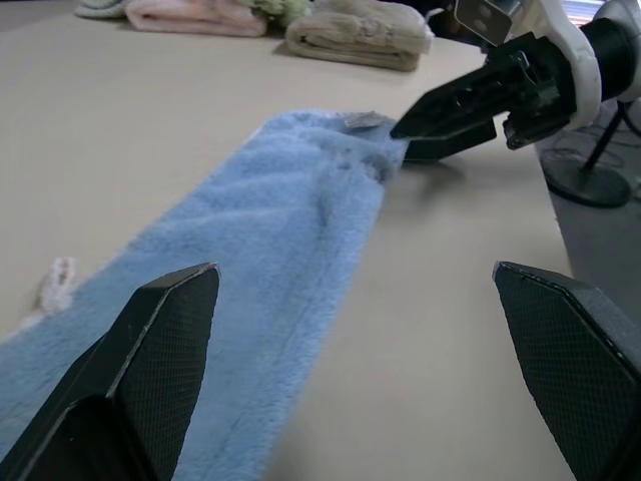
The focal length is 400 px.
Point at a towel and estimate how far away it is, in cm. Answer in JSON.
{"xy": [366, 32], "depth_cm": 44.5}
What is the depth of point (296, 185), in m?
0.244
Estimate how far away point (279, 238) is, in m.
0.207
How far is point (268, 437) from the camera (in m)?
0.135
